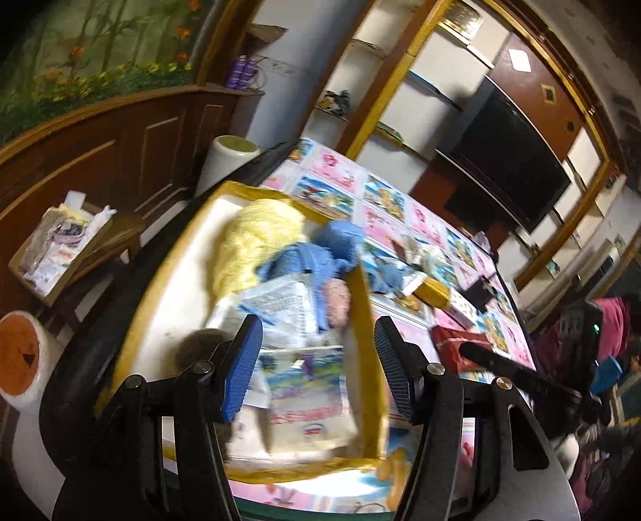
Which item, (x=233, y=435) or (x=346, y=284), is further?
(x=346, y=284)

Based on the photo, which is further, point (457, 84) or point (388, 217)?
point (457, 84)

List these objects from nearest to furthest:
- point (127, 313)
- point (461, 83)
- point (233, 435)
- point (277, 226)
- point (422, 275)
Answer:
point (233, 435), point (127, 313), point (277, 226), point (422, 275), point (461, 83)

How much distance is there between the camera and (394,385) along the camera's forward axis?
0.277 feet

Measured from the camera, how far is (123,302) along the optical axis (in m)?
0.166

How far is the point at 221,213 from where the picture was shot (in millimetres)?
285

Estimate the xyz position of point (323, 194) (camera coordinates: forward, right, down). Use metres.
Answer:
(0.486, 0.012, -0.137)

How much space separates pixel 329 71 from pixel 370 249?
1.284 m

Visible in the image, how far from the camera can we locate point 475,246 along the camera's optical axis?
2.428 ft

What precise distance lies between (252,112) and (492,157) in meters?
1.698

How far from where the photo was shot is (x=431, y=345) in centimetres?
30.9

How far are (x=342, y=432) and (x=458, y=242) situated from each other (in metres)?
0.696

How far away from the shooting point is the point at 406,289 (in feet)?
1.156

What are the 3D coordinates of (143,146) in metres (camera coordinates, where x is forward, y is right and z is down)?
(0.777, -0.744, -0.494)

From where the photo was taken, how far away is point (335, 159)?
605mm

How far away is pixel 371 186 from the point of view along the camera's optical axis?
606 millimetres

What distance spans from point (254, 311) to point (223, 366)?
4.49 inches

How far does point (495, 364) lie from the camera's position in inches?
6.03

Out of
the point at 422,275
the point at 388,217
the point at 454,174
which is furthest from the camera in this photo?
the point at 454,174

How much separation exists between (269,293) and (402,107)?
1661 mm

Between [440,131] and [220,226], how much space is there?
1.710 meters

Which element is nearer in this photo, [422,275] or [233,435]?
[233,435]

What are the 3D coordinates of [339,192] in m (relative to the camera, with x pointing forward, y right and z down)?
(0.523, 0.047, -0.151)
